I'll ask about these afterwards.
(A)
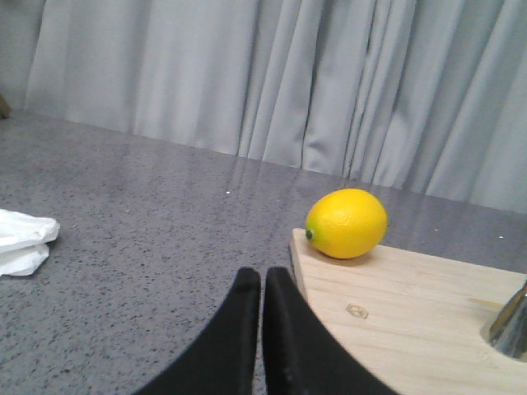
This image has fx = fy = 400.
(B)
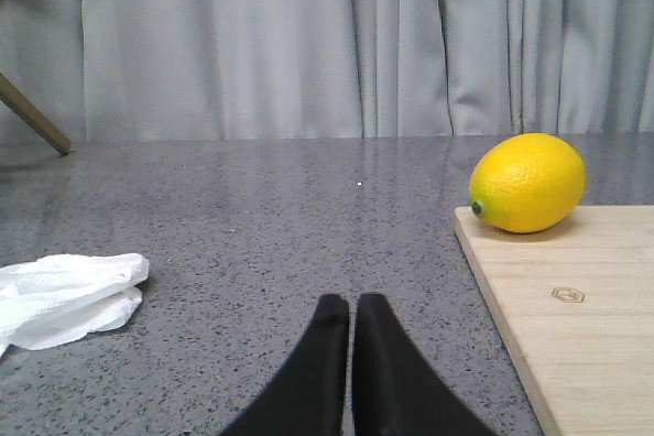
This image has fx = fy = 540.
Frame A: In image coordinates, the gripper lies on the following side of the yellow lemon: left.
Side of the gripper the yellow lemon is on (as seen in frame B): right
